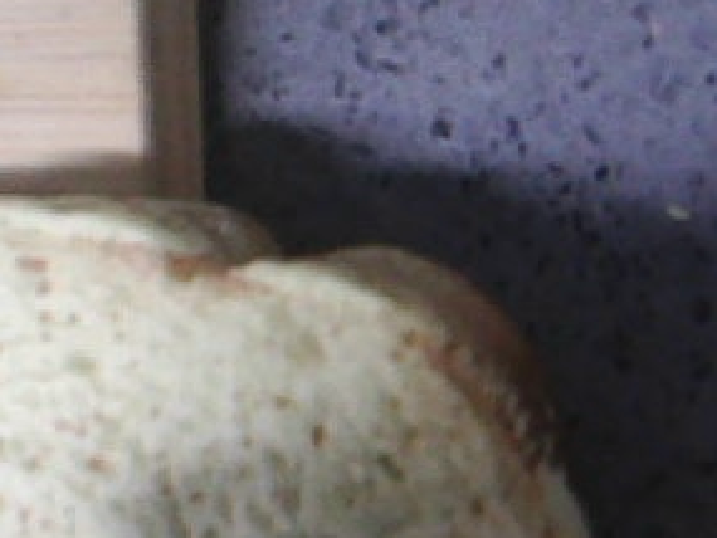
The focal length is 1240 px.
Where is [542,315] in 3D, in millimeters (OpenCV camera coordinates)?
(24, 6, 158)

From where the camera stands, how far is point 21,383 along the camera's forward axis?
0.146 m

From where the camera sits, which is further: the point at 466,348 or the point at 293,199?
the point at 293,199

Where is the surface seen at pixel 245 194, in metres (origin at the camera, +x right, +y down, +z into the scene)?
(-0.015, -0.010, 0.170)

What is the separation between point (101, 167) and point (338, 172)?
30mm

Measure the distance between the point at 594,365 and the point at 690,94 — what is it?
35 millimetres

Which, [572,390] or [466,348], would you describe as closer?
[466,348]

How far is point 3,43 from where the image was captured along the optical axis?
0.526 ft

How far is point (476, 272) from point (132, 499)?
0.052m

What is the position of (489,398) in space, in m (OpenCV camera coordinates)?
(0.014, 0.013, 0.127)

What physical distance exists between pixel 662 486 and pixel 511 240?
0.037 meters

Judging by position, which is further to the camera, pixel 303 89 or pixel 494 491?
pixel 303 89

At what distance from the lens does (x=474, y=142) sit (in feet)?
0.520

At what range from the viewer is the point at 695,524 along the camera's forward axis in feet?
0.507

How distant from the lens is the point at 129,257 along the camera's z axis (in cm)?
13.8

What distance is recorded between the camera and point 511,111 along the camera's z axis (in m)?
0.156

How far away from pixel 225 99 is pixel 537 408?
65 millimetres

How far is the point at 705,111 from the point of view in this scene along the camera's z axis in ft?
0.489

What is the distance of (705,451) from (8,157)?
0.097 meters

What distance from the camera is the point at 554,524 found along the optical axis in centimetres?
12.7

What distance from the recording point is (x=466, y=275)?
0.161 meters
